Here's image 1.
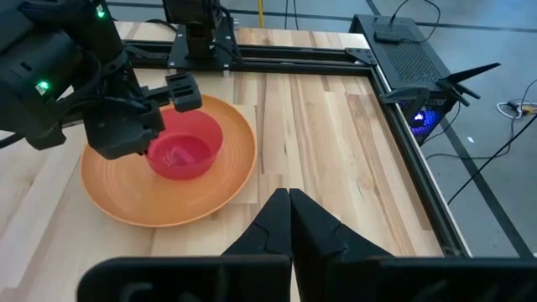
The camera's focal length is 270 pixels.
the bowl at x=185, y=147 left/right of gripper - left
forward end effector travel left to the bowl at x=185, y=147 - 31.5cm
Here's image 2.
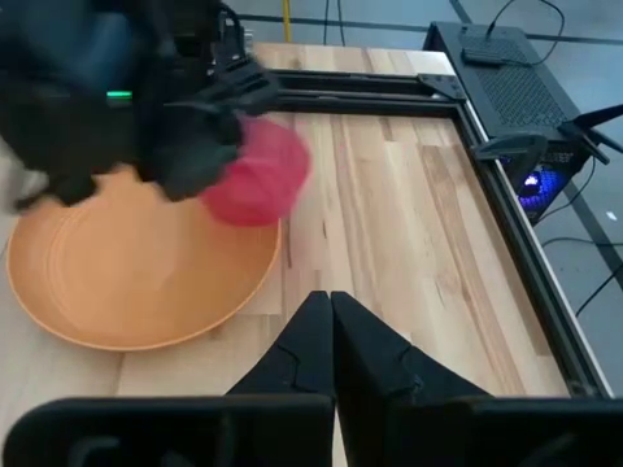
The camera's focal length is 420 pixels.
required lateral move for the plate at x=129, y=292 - left
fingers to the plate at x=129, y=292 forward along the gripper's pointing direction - 24.8cm
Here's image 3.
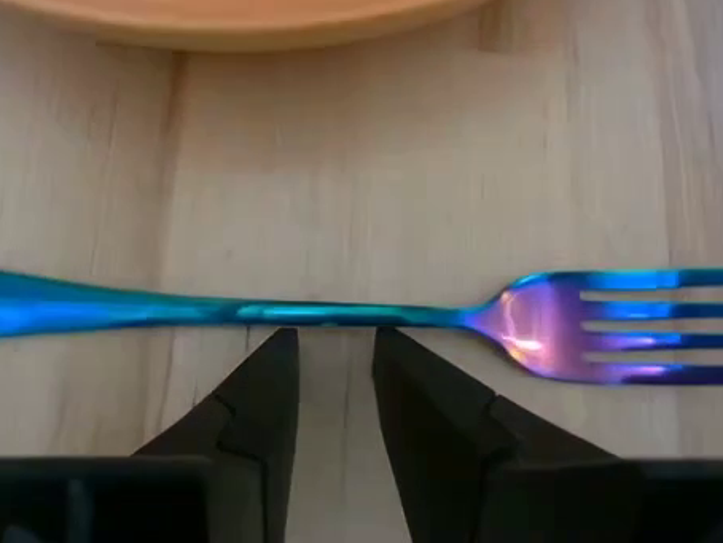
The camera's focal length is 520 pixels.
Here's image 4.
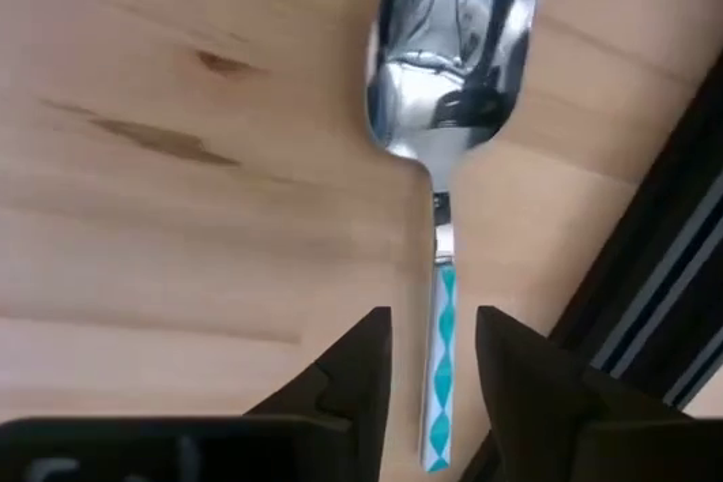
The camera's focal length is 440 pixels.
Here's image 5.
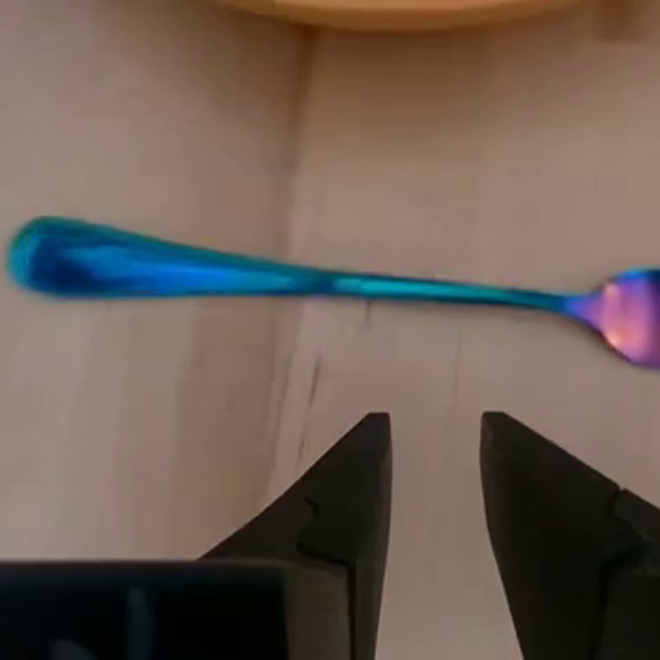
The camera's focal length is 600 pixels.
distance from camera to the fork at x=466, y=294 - 13.5cm
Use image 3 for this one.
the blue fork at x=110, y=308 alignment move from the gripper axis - left 4.8cm and up 0.9cm
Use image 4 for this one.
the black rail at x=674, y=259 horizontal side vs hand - right
